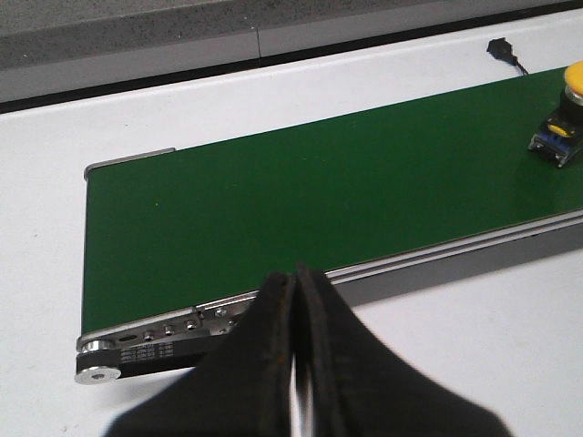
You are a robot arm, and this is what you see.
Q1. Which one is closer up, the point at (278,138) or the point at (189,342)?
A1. the point at (189,342)

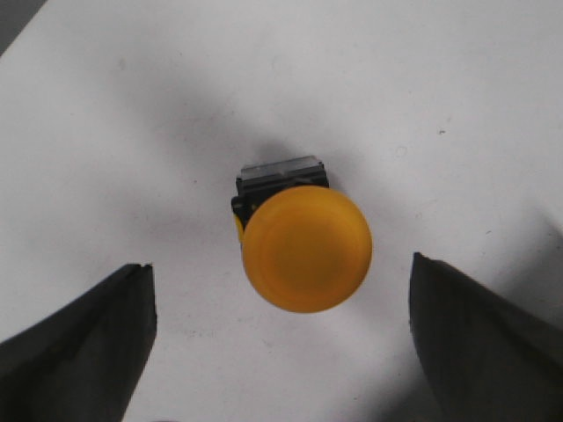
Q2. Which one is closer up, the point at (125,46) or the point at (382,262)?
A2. the point at (125,46)

